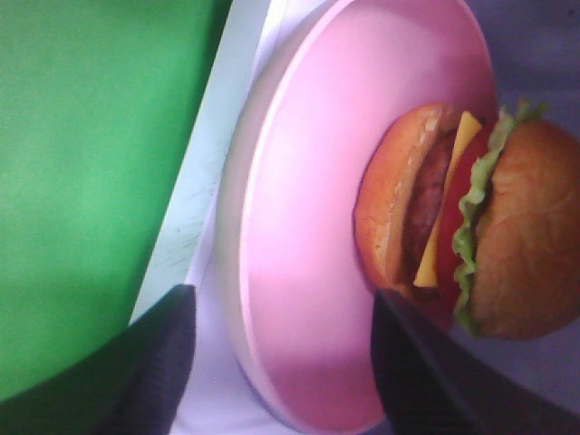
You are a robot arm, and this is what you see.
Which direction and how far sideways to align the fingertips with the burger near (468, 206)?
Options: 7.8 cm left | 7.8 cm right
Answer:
7.8 cm right
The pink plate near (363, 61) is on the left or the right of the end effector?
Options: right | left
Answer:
right
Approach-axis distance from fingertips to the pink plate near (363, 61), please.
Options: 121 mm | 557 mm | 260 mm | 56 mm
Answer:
121 mm
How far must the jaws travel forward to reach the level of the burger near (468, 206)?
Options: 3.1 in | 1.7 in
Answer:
3.1 in
